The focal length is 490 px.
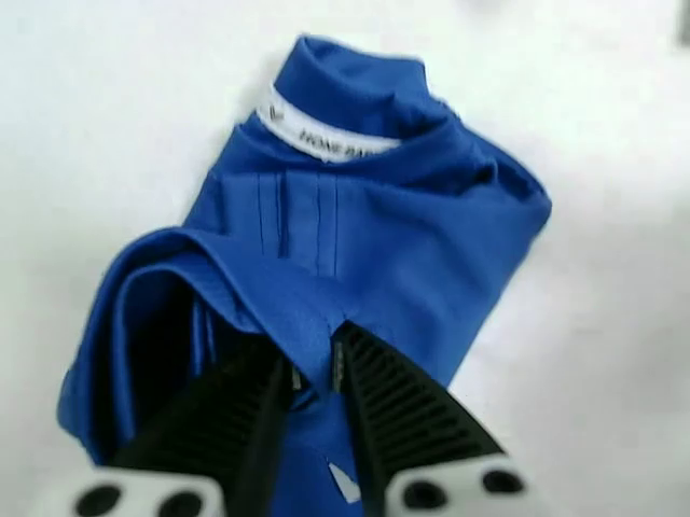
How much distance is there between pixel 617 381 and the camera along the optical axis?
0.201m

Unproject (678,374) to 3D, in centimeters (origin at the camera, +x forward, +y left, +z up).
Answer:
(19.8, -13.6, -4.7)

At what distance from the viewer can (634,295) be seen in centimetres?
19.4

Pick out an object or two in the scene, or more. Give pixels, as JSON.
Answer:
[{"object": "white band", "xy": [322, 135]}]

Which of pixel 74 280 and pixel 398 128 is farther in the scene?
pixel 74 280

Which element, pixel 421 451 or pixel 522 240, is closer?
pixel 421 451

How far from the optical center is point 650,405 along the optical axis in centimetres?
20.2

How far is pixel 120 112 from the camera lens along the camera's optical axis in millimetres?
198

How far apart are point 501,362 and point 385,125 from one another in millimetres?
109

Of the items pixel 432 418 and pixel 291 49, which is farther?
pixel 291 49

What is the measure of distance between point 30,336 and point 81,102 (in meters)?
0.106

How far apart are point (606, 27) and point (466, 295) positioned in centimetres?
11.1

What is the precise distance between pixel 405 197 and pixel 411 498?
0.116 m

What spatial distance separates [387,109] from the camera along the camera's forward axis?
169 millimetres

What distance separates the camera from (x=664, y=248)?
190 mm

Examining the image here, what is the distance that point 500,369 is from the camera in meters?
0.204

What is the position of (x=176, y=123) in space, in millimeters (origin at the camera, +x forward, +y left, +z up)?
(197, 68, 54)

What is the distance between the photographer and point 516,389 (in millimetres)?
205
